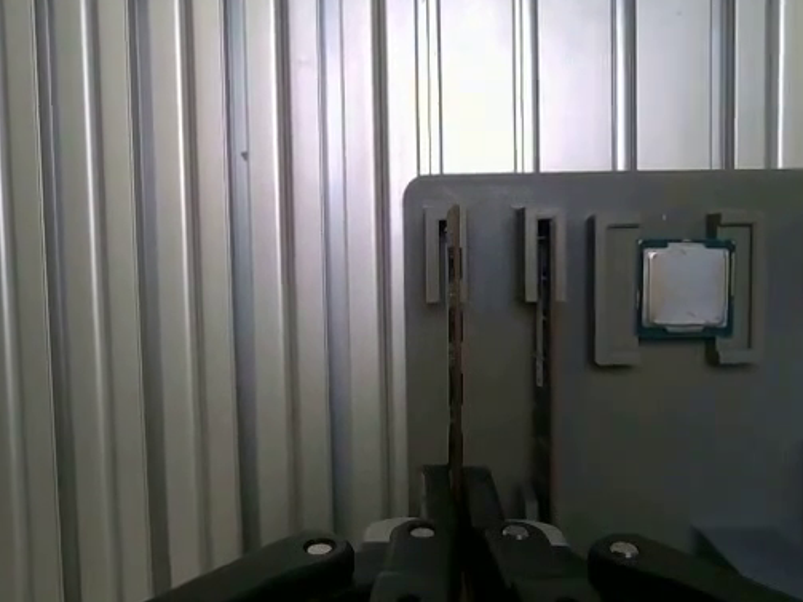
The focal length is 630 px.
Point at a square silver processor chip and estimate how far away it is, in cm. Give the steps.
Location: (687, 275)
Opposite edges: (685, 241), (685, 331)
Apparent span = 331 - 241 = 90 px
Actual span ~ 3.4 cm
Depth = focal length * actual span / apparent span = 630 * 3.4 / 90 = 23.8 cm
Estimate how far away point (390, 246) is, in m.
0.26
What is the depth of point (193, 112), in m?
0.26
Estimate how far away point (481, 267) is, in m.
0.25
